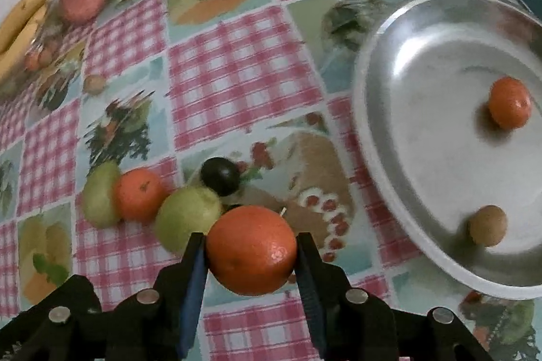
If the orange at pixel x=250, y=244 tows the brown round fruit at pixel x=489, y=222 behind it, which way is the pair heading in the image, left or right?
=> left
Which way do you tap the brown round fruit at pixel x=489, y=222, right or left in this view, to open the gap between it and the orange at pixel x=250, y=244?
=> right
